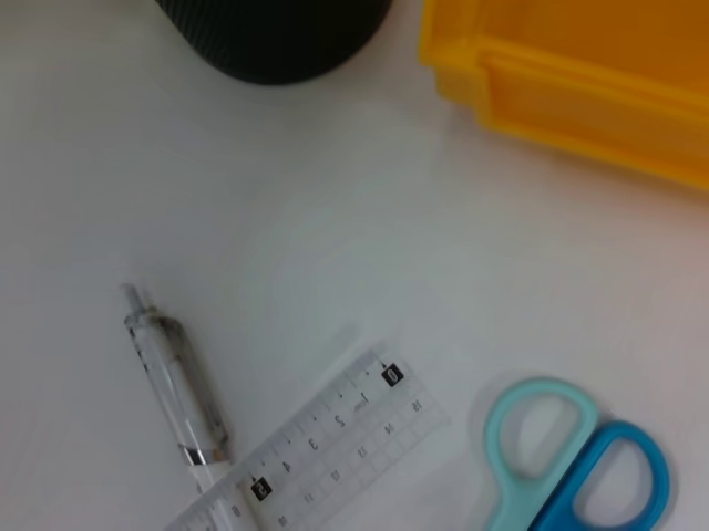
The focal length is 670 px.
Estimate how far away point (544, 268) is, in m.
0.202
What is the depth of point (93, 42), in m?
0.242
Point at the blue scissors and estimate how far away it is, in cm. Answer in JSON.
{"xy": [537, 503], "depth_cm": 18.5}
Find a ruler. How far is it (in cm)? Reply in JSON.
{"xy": [374, 412], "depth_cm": 18.6}
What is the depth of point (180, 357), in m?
0.208
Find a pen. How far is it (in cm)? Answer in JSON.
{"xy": [158, 337], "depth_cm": 20.8}
